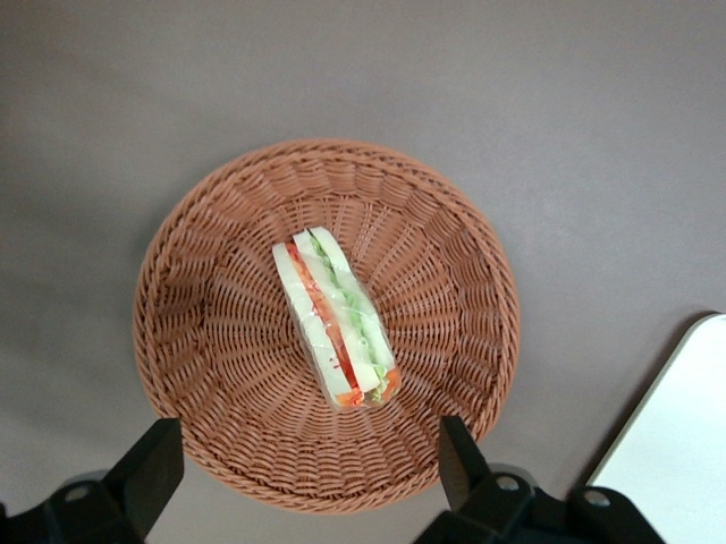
How far does the camera sit from the basket at 217,341 (inches)?

Looks like 14.7 inches.

Relative to the gripper, is the basket at 217,341 on the left? Write 1 for yes and 0 for no.

1

What side-to-side motion aligns the claw with the tray at 681,443 (inches)?

It's 12.0 inches to the right.

